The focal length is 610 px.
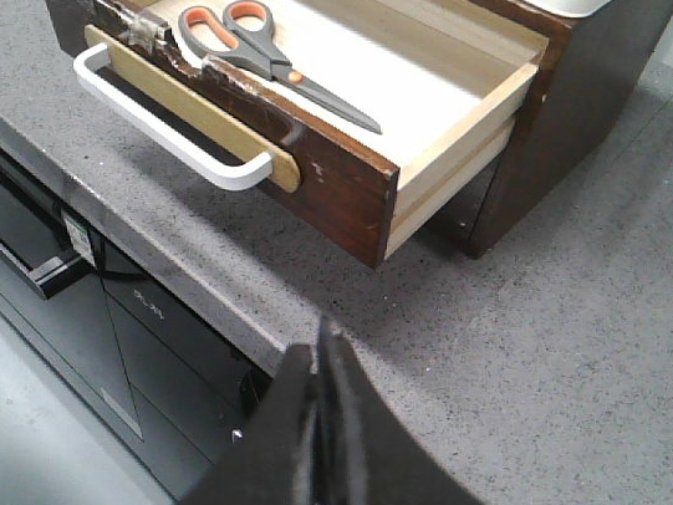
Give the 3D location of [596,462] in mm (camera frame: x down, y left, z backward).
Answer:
(133, -165, -408)

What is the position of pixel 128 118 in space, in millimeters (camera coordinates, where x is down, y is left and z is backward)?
(-83, 128, -371)

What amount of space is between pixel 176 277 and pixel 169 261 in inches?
0.63

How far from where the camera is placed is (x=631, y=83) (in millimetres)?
571

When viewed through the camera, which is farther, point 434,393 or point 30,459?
point 30,459

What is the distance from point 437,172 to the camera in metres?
0.34

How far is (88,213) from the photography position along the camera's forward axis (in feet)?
1.82

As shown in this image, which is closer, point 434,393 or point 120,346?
point 434,393

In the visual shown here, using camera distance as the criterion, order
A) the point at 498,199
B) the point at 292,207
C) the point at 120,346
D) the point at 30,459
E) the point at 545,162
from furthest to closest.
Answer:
the point at 30,459 > the point at 120,346 > the point at 545,162 > the point at 498,199 > the point at 292,207

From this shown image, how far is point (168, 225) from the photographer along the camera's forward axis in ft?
1.65

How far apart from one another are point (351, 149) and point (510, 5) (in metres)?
0.15

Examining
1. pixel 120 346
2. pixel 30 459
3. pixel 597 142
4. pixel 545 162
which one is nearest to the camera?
pixel 545 162

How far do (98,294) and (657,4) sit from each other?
63.6 cm

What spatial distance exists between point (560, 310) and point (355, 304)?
0.522ft

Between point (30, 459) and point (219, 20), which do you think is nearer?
point (219, 20)

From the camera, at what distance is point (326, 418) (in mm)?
91

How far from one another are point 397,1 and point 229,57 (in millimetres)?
159

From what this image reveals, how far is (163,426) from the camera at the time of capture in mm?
895

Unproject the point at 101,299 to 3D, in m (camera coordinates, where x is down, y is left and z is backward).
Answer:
(0.056, 0.285, -0.736)

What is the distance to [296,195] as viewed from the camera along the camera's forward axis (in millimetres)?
362

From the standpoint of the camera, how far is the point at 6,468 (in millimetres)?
1205

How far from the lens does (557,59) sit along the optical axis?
1.208 ft

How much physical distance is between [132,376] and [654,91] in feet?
2.46
